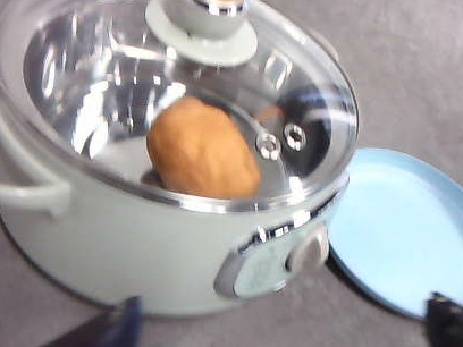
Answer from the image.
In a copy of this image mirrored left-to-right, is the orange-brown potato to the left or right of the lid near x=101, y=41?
left
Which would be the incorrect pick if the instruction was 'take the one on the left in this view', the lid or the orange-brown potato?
the orange-brown potato
